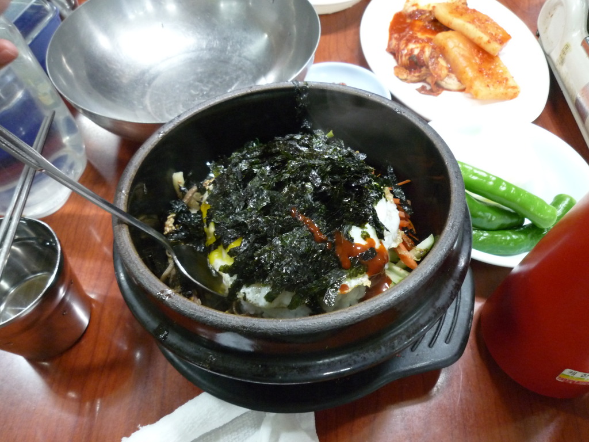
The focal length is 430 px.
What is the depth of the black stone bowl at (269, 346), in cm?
24.3
